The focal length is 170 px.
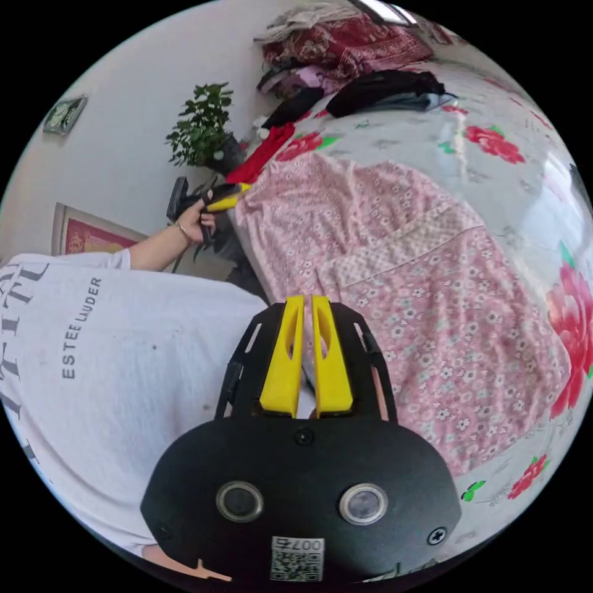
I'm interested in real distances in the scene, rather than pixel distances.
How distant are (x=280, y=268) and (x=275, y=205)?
0.599 ft

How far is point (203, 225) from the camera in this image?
0.360m

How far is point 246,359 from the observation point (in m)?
0.076

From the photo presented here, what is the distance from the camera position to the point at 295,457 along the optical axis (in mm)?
39

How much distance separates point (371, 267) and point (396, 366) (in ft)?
0.411

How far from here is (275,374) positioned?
0.070 m

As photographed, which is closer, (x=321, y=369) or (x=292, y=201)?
(x=321, y=369)

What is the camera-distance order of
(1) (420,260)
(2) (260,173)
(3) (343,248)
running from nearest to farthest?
(1) (420,260) → (3) (343,248) → (2) (260,173)

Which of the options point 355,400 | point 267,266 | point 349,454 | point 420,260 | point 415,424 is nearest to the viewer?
point 349,454

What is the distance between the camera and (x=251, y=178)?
0.516 m

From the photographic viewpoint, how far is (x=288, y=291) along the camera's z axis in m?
0.283

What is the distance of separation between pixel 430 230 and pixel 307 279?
18.8cm

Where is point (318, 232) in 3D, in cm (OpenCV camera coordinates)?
(3.3, -11.9, 27.7)

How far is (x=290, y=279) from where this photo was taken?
0.936ft

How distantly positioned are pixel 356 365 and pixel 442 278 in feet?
0.571

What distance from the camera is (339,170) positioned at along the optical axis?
0.288m

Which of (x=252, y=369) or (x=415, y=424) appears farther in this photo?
(x=415, y=424)

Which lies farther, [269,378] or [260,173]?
[260,173]

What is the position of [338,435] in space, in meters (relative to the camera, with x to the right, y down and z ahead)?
(0.012, 0.040, 0.044)

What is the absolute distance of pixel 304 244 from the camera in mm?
288

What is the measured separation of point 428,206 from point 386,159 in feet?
0.491

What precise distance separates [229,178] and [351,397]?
807mm

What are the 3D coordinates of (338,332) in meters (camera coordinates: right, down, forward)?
(0.021, 0.015, 0.089)
